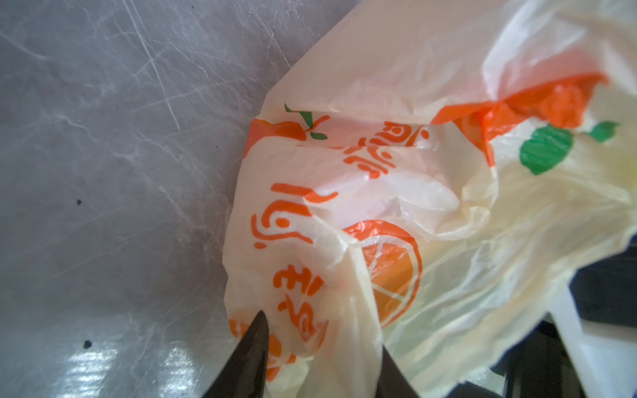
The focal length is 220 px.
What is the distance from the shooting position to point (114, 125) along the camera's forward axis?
12.8 cm

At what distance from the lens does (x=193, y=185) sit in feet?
0.475

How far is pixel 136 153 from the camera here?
13.2 centimetres

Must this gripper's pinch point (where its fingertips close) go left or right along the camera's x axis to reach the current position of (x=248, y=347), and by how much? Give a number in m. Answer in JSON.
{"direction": "left", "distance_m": 0.021}

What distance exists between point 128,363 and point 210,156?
119 millimetres

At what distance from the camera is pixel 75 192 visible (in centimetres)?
11.8

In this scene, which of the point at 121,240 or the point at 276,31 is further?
the point at 276,31

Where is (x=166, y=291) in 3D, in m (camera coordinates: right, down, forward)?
(-0.087, 0.054, 0.133)

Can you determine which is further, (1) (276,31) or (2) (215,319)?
(1) (276,31)

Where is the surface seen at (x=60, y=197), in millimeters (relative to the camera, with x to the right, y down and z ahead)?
(-130, 1, 115)

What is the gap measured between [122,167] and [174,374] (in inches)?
4.64

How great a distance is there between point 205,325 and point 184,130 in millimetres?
118

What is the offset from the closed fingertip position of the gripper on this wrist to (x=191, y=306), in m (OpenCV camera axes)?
(-0.075, 0.014, 0.044)

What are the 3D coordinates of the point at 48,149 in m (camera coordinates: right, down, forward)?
(-0.136, -0.022, 0.114)

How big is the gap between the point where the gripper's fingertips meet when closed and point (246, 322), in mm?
29

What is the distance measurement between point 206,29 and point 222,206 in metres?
0.117

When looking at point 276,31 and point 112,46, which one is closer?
point 112,46

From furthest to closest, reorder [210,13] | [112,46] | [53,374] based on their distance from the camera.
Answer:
1. [210,13]
2. [112,46]
3. [53,374]

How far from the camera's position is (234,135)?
15.9 centimetres

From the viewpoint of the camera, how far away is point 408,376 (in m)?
0.140

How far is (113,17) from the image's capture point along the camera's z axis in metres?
0.132

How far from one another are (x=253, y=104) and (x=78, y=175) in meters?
0.110

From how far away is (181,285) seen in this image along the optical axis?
0.450 ft

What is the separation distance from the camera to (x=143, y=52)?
13.7 cm

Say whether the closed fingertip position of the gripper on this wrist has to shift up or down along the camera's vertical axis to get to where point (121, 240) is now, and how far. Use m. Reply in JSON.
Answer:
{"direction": "up", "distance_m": 0.027}

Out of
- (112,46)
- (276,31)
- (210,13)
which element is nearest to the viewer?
(112,46)

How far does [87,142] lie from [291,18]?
170mm
